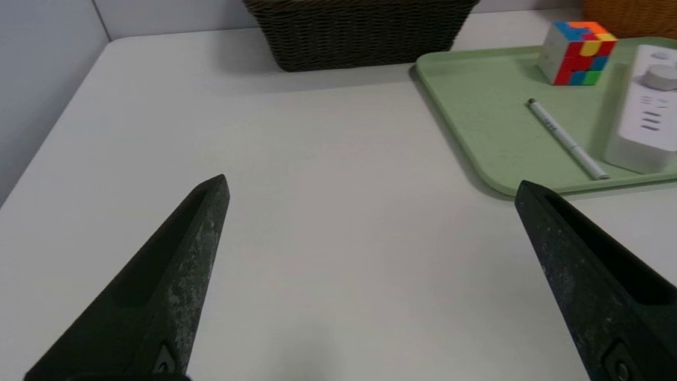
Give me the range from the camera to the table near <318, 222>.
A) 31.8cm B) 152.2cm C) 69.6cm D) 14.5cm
A) 31.8cm
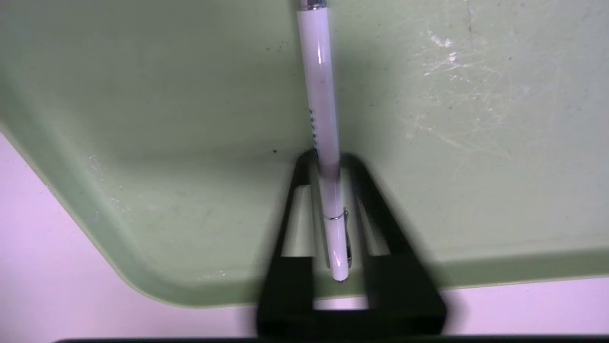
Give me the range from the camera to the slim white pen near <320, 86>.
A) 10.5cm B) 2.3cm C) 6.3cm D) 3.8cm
A) 10.5cm
